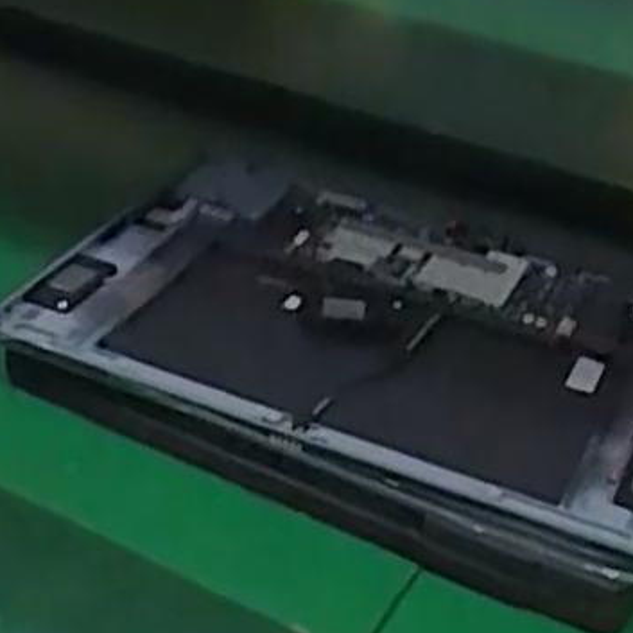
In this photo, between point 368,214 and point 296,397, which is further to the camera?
point 368,214

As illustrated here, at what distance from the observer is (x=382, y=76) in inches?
34.97

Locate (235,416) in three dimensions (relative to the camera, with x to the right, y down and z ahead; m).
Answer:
(-0.027, 0.034, 0.410)

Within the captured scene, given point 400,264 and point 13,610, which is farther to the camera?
point 400,264

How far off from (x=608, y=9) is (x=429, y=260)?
460mm

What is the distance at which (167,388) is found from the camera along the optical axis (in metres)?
0.42

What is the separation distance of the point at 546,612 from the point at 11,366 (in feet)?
0.72

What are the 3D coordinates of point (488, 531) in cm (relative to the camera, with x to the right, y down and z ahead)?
(5.4, 6.8, 37.7)

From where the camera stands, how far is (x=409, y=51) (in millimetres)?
862

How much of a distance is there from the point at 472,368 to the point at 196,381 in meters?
0.10

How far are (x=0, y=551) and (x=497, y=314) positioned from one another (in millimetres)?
209

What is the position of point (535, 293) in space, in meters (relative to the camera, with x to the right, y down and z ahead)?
(0.089, -0.009, 0.487)

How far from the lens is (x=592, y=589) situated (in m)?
0.36

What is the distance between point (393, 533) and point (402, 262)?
0.467ft

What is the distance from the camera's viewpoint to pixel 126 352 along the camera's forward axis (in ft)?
1.45

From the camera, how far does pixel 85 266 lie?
1.596 ft

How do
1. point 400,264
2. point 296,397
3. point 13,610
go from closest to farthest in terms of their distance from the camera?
point 13,610 → point 296,397 → point 400,264

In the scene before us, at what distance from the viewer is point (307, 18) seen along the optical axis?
875 millimetres

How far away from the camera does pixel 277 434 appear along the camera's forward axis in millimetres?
404

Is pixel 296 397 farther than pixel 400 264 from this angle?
No

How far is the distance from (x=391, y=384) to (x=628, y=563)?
4.58 inches

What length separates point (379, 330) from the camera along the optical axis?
1.514 ft

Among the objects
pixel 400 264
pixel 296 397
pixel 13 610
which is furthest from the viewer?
pixel 400 264
